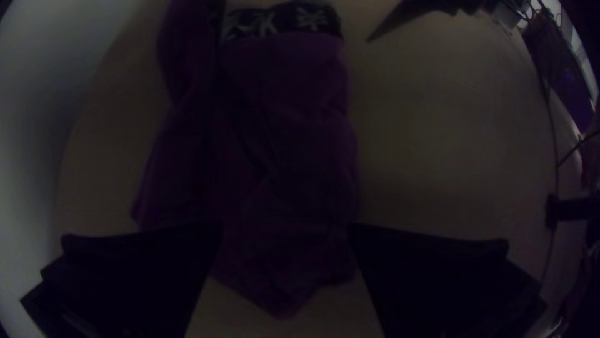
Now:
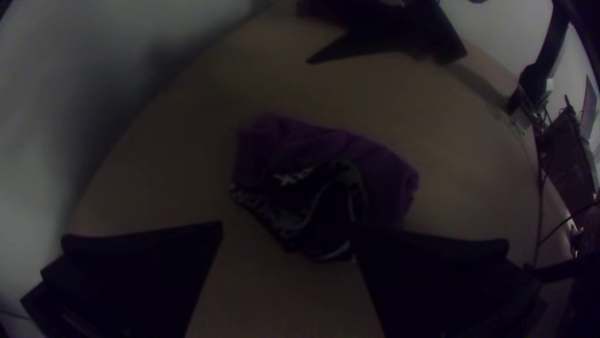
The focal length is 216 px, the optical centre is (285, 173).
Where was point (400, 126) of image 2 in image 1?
[352, 46]
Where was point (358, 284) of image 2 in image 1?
[344, 292]
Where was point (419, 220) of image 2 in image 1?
[413, 179]
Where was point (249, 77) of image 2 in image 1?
[146, 58]
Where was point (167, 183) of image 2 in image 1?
[102, 221]
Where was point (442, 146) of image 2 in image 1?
[421, 60]
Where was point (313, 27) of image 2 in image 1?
out of view
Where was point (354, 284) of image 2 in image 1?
[338, 294]
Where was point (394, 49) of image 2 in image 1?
out of view
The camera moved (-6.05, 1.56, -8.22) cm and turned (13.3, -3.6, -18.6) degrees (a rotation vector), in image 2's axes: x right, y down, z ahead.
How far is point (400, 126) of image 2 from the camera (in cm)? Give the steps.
In image 1: (352, 46)
Lens distortion: too large to triangulate
Estimated depth ≈ 27.3 cm
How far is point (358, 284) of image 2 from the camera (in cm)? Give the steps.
In image 1: (344, 292)
Lens distortion: too large to triangulate
Estimated depth ≈ 19.8 cm
